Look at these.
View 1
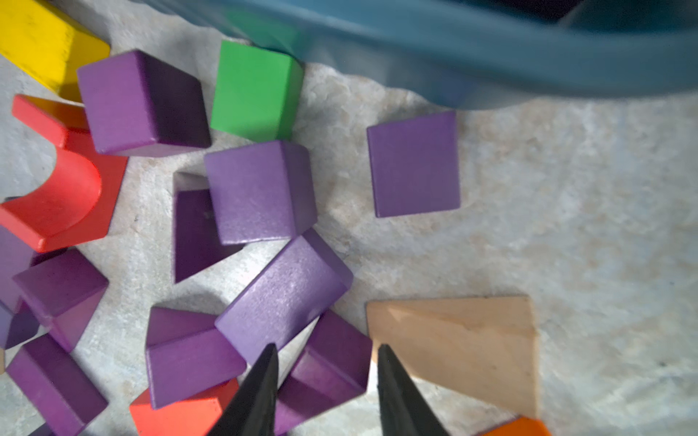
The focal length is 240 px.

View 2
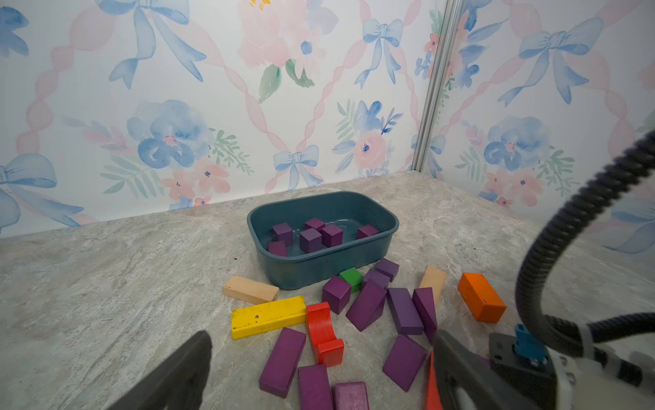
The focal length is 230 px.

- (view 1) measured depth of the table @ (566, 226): 8.5 cm.
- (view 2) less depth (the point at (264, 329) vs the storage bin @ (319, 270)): The point at (264, 329).
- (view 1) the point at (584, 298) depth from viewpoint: 8.8 cm.
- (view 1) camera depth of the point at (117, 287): 13.3 cm.
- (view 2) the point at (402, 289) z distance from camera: 32.7 cm.
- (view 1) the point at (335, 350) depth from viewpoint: 9.2 cm.
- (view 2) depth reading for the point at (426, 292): 30.6 cm.
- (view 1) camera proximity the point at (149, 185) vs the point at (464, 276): The point at (464, 276).
